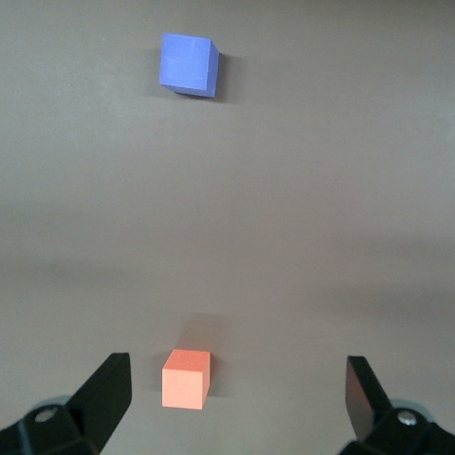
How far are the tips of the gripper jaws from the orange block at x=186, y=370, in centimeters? 41.6
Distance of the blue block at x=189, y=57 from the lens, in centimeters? 43.8
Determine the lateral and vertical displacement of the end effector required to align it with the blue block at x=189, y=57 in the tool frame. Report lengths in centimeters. left: 7.9 / up: 23.2
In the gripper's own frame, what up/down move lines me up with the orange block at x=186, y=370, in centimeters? down: 19.0
